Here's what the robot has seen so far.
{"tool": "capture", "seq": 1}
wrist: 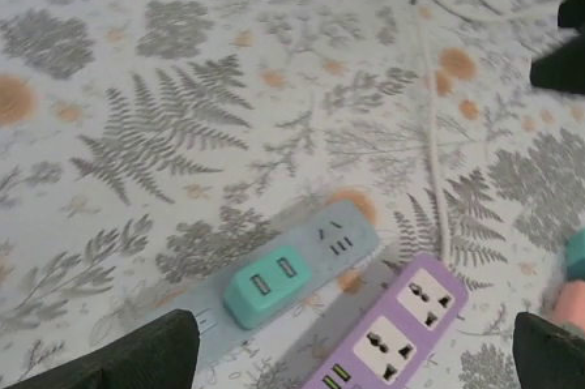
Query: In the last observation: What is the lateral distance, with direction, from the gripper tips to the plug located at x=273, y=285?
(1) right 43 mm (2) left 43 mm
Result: (2) left 43 mm
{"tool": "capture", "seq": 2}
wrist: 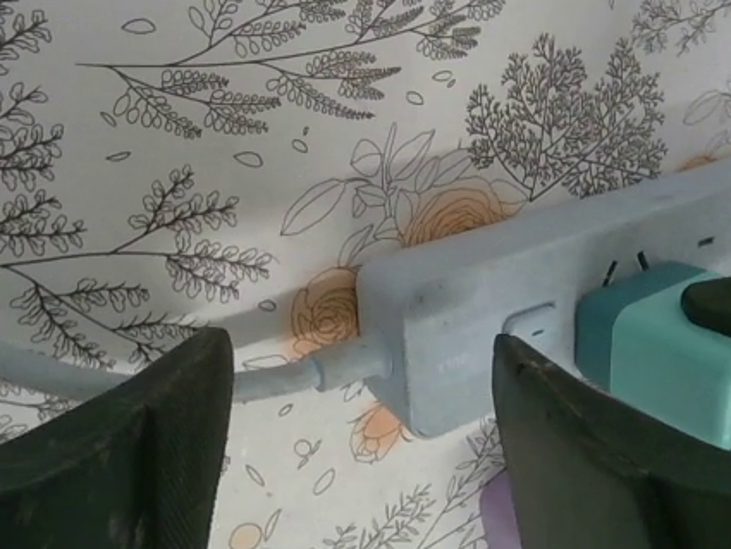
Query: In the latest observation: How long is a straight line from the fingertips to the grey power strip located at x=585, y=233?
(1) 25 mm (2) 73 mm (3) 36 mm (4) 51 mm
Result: (2) 73 mm
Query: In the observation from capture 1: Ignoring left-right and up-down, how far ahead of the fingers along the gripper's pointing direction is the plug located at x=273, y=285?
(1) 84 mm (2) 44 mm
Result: (1) 84 mm
